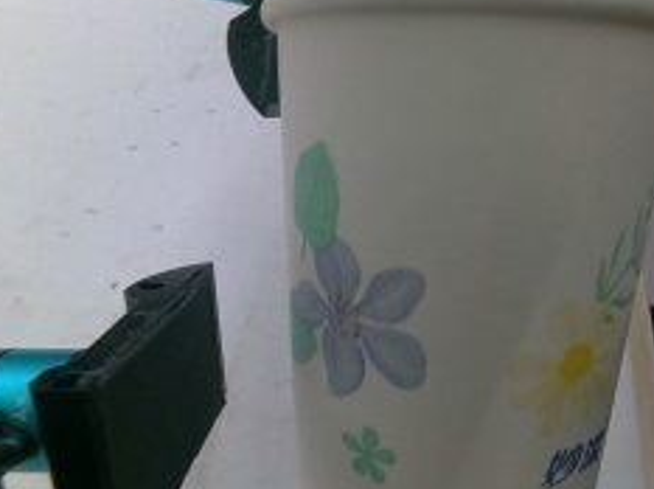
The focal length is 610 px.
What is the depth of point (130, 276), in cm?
24.0
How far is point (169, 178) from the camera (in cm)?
27.4
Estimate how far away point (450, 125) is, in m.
0.076
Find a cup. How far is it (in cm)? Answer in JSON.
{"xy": [461, 293], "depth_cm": 7.3}
